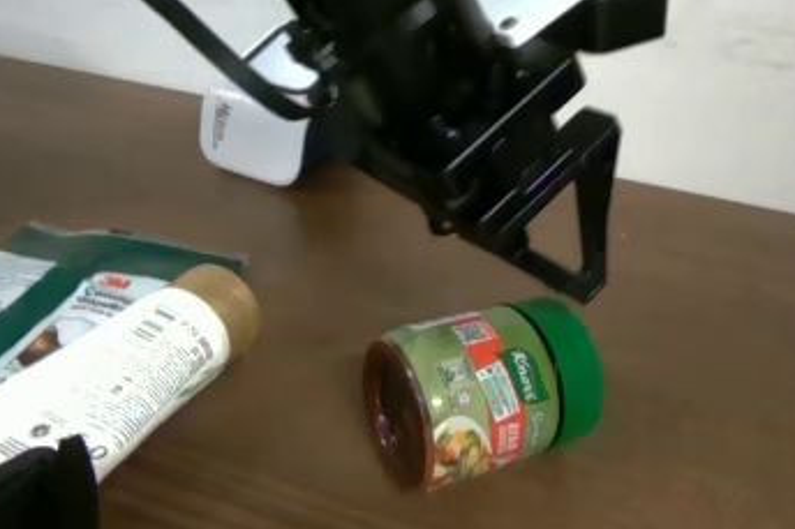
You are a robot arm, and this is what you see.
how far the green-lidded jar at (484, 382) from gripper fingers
202 mm
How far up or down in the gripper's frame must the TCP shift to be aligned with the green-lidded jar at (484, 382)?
108 mm down
